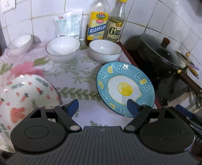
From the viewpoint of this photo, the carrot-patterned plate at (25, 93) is 19.0 cm away.
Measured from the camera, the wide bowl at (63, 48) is 32.4 cm away.
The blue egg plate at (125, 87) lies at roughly 30.1 cm from the camera.
